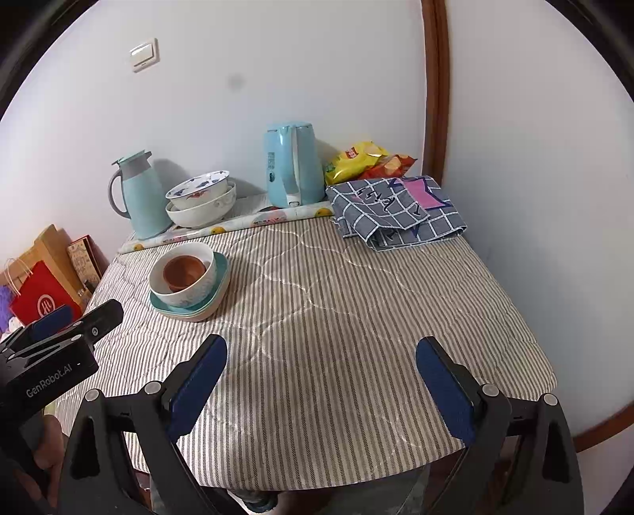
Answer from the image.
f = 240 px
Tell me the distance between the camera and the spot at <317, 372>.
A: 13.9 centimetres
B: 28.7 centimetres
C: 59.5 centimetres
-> B
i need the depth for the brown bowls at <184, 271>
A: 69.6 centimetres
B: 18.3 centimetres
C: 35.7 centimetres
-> C
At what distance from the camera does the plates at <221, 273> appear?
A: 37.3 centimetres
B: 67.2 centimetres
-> A
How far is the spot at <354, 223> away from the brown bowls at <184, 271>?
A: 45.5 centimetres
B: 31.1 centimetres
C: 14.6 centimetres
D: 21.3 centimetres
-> B
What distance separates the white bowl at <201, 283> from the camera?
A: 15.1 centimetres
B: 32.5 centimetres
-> B
